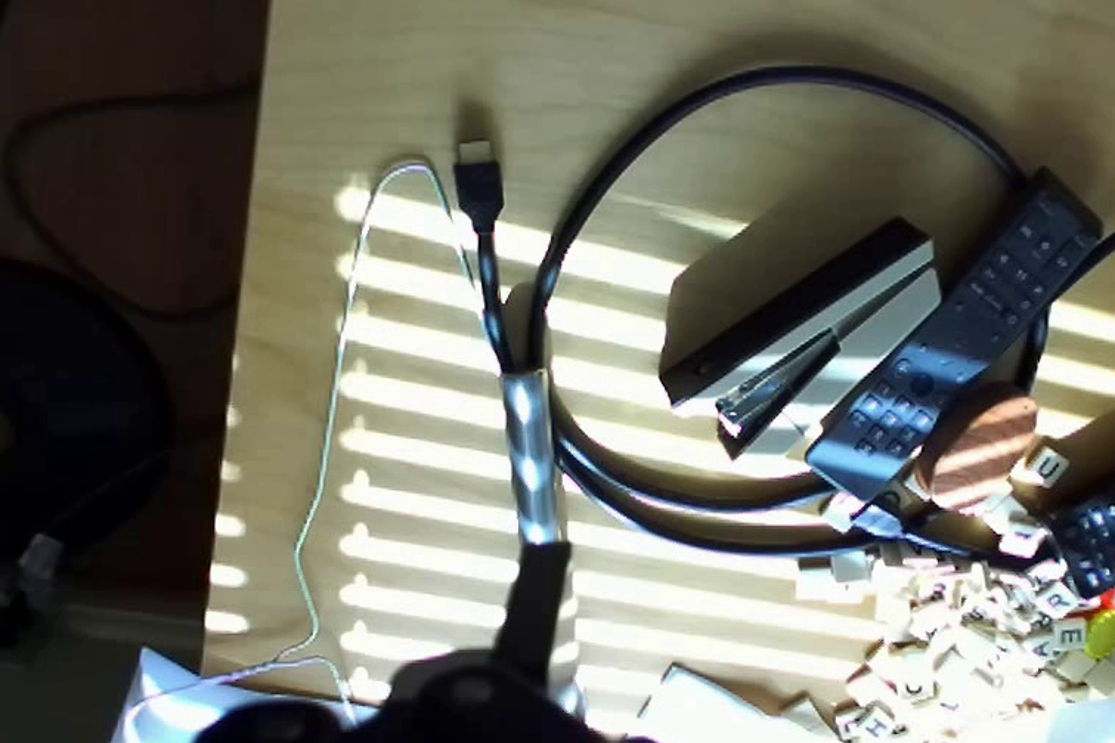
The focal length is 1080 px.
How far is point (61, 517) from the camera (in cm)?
126.2
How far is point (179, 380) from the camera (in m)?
1.242
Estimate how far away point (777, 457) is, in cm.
52.8
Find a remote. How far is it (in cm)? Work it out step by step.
Location: (879, 424)
Endpoints: (831, 483), (1076, 199)
Apparent size = √((1076 - 831)² + (483 - 199)²) = 375 px
Real size ≈ 17.7 cm
Distance = focal length × real size / apparent size = 1080 × 17.7 / 375 = 51.0 cm
